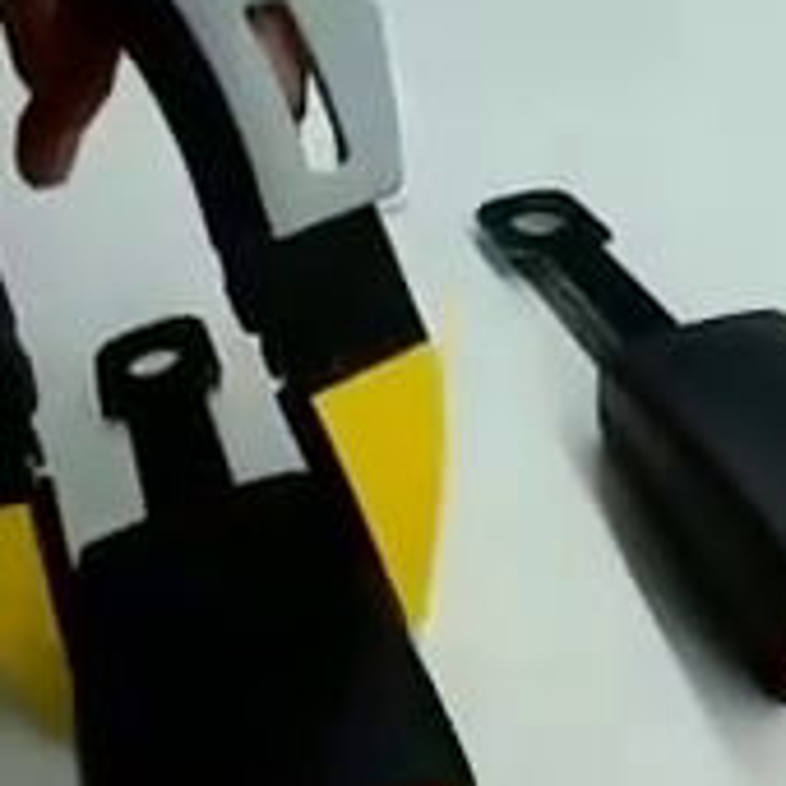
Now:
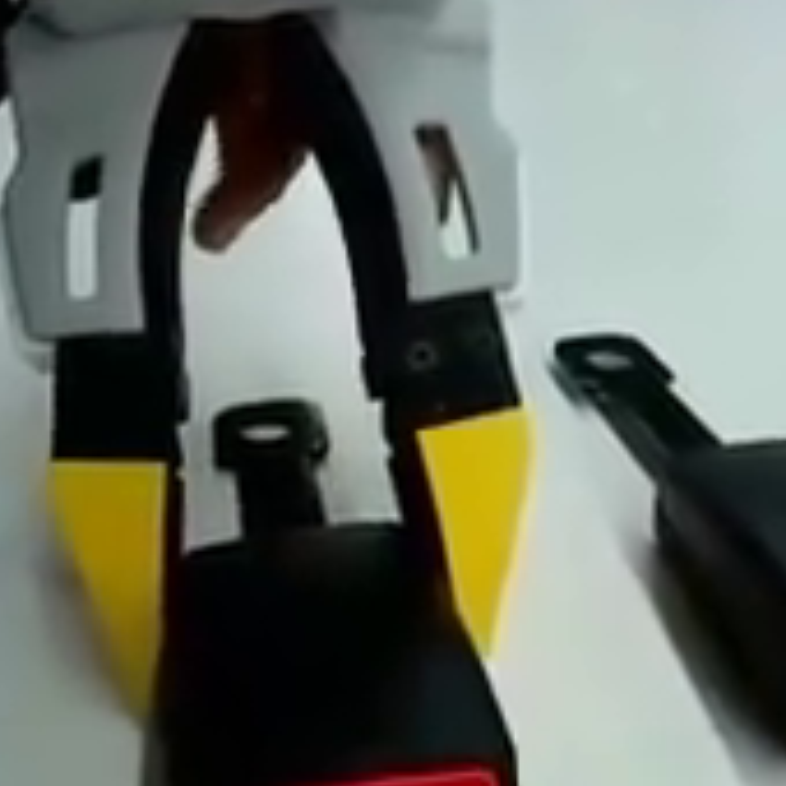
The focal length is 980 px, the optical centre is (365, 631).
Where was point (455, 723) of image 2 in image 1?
[401, 743]
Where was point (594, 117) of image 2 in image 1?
out of view
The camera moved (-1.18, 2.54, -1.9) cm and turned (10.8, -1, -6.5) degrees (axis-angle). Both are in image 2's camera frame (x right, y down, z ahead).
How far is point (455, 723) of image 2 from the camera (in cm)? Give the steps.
Match in image 1: (401, 743)
Lens distortion: small
With the camera's turn undone = (401, 743) rotated by (-10.8, 1, 6.5) degrees = (396, 941)
Parallax in y = 941 - 723 = 218 px
Pixels from centre = 941 - 631 = 310 px
Depth = (focal length · move down - pixels from centre · move ahead) / parallax = (980 · 2.54 - 310 · (-1.9)) / 218 = (2489.2 - (-589)) / 218 = 3078.2 / 218 = 14.1 cm
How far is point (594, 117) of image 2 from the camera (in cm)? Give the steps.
Match in image 1: out of view, so can't triangulate
Depth by eye ≈ 54.2 cm
